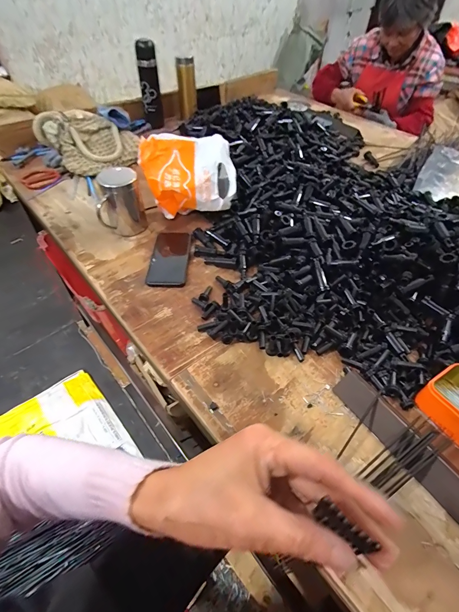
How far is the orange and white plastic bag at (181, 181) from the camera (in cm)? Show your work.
Edges: (140, 168), (235, 169)
Actual size: about 20.8 cm
Size in pixels = sqrt((235 - 140)^2 + (169 - 168)^2) = 95 px
Focal length: about 310 px
Depth = focal length * actual size / size in pixels = 310 * 20.8 / 95 = 67.9 cm
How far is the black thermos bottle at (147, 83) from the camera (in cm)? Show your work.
Edges: (143, 38), (156, 129)
Actual size: about 29.5 cm
Size in pixels = sqrt((156 - 143)^2 + (129 - 38)^2) = 92 px
Depth = focal length * actual size / size in pixels = 310 * 29.5 / 92 = 99.4 cm
